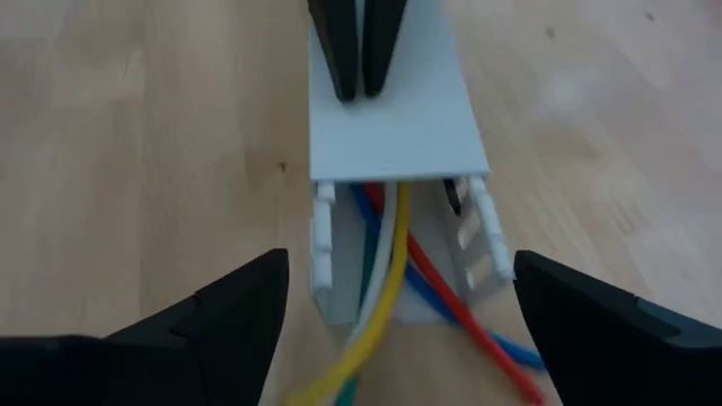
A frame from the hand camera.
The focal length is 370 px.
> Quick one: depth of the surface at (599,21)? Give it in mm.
227
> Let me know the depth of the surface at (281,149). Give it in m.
0.168
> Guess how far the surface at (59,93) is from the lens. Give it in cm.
18.3
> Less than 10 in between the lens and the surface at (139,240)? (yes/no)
Yes
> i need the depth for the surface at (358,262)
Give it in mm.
140
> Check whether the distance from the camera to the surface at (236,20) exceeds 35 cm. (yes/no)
No
